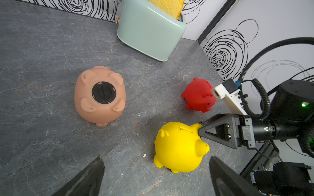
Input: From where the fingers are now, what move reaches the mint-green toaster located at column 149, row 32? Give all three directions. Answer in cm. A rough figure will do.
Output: Left by 2 cm, then up by 11 cm, then forward by 38 cm.
